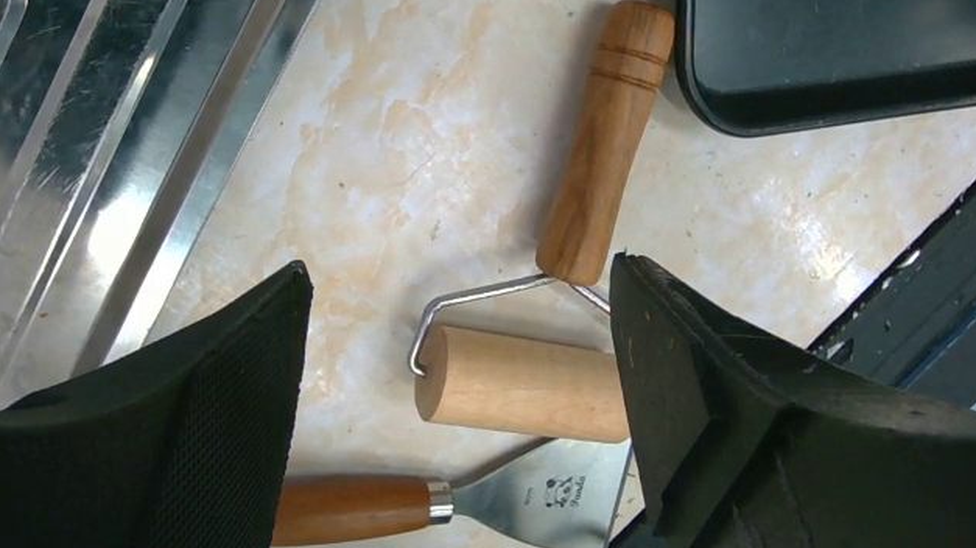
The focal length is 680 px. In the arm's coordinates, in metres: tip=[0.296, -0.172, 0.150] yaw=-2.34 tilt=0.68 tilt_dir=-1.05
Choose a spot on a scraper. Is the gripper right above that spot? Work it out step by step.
Scraper: pixel (534, 498)
Spot straight below the gripper: (398, 163)
Gap right in the image ≈ 0.065 m
Gap up in the image ≈ -0.175 m
Image right, in the arm's axes = (cos(yaw), sin(yaw)) = (cos(-2.34), sin(-2.34)) = (-0.696, -0.718)
Image up, in the arm's axes = (-sin(yaw), cos(yaw)) = (0.718, -0.696)
Move = gap right × image right + gap up × image up = 0.065 × (-0.696, -0.718) + (-0.175) × (0.718, -0.696) = (-0.171, 0.075) m
Target = tip + move = (0.296, -0.172) + (-0.171, 0.075) = (0.125, -0.097) m
Distance to move = √((-0.171)² + 0.075²) = 0.187 m
Lined up (within 0.02 m)? 0.187 ≥ 0.02, so no
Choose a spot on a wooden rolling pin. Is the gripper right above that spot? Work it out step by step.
Wooden rolling pin: pixel (526, 383)
Spot straight below the gripper: (398, 163)
Gap right in the image ≈ 0.047 m
Gap up in the image ≈ -0.089 m
Image right, in the arm's axes = (cos(yaw), sin(yaw)) = (cos(-2.34), sin(-2.34)) = (-0.696, -0.718)
Image up, in the arm's axes = (-sin(yaw), cos(yaw)) = (0.718, -0.696)
Move = gap right × image right + gap up × image up = 0.047 × (-0.696, -0.718) + (-0.089) × (0.718, -0.696) = (-0.097, 0.028) m
Target = tip + move = (0.296, -0.172) + (-0.097, 0.028) = (0.199, -0.144) m
Distance to move = √((-0.097)² + 0.028²) = 0.101 m
Lined up (within 0.02 m)? 0.101 ≥ 0.02, so no
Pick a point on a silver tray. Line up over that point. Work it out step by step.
Silver tray: pixel (111, 45)
Spot straight below the gripper: (398, 163)
Gap right in the image ≈ -0.104 m
Gap up in the image ≈ 0.048 m
Image right, in the arm's axes = (cos(yaw), sin(yaw)) = (cos(-2.34), sin(-2.34)) = (-0.696, -0.718)
Image up, in the arm's axes = (-sin(yaw), cos(yaw)) = (0.718, -0.696)
Move = gap right × image right + gap up × image up = -0.104 × (-0.696, -0.718) + 0.048 × (0.718, -0.696) = (0.107, 0.041) m
Target = tip + move = (0.296, -0.172) + (0.107, 0.041) = (0.403, -0.131) m
Distance to move = √(0.107² + 0.041²) = 0.115 m
Lined up already (within 0.02 m)? 0.115 ≥ 0.02, so no
